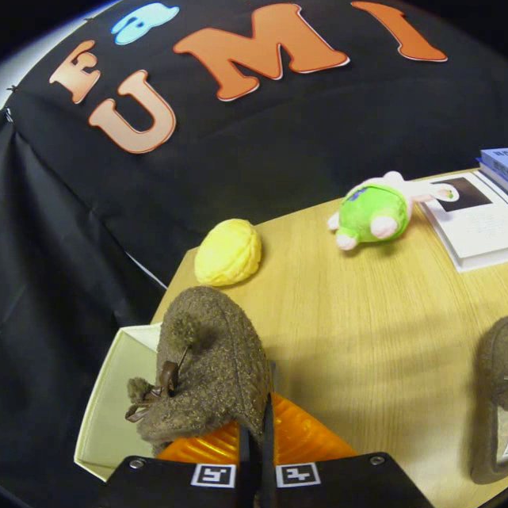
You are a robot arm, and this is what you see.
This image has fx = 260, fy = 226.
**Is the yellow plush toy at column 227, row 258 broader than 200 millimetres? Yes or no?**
No

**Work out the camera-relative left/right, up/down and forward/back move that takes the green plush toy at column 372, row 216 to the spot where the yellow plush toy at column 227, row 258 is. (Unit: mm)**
left 236, down 58, forward 159

